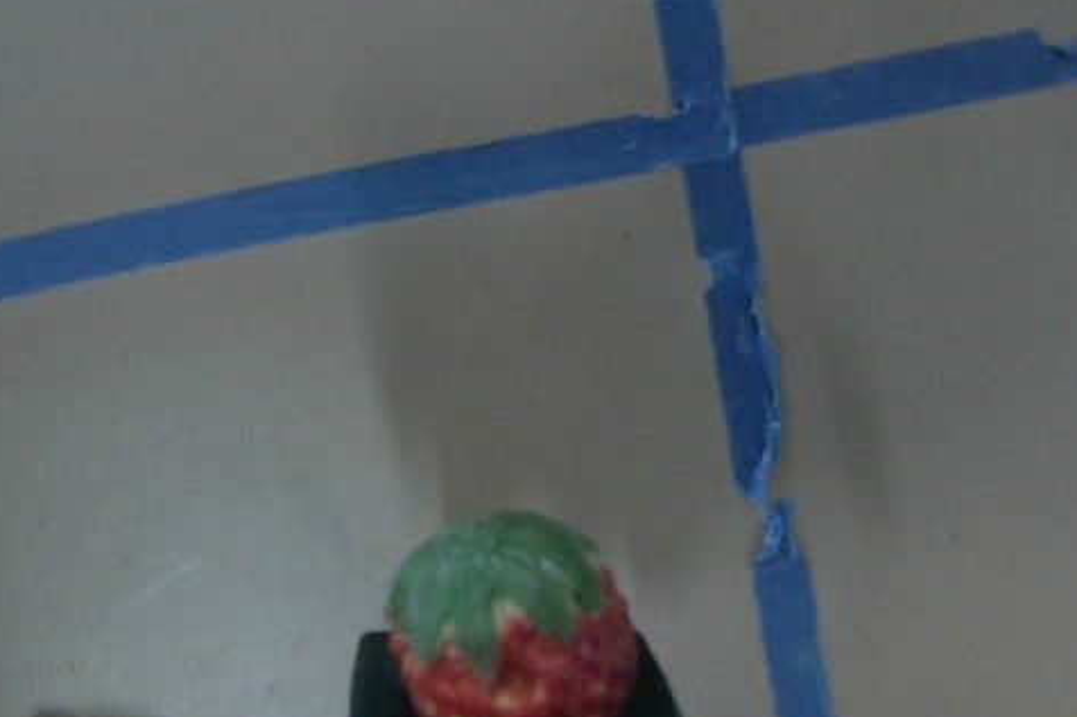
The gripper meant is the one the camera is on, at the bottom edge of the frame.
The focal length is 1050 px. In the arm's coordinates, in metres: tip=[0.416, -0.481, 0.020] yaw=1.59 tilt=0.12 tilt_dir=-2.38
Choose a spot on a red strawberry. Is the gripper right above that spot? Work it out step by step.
Red strawberry: at (512, 638)
Spot straight below the gripper: (501, 698)
Error right in the picture ~ 0.002 m
Error up in the picture ~ 0.019 m
Picture right, in the arm's axes = (cos(yaw), sin(yaw)) = (cos(1.59), sin(1.59)) = (-0.019, 1.000)
Picture up, in the arm's axes = (-sin(yaw), cos(yaw)) = (-1.000, -0.019)
Move = error right * picture right + error up * picture up = 0.002 * (-0.019, 1.000) + 0.019 * (-1.000, -0.019) = (-0.019, 0.002) m
Goal = tip + move = (0.416, -0.481) + (-0.019, 0.002) = (0.397, -0.479) m
Distance to move = sqrt((-0.019)**2 + 0.002**2) = 0.019 m
Lined up (within 0.02 m)? 0.019 < 0.02, so yes
